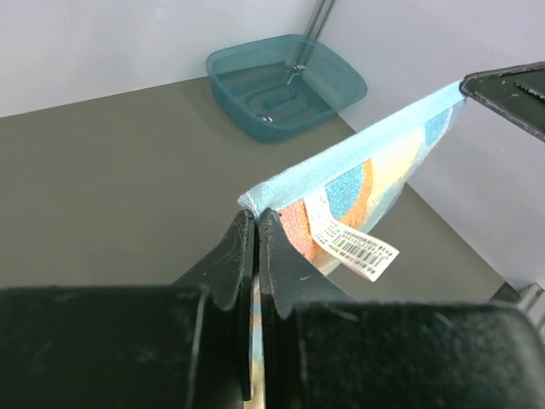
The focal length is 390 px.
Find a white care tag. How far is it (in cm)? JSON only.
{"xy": [361, 251], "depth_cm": 15.6}
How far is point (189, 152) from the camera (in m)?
0.725
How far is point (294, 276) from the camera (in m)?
0.086
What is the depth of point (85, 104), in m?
0.726
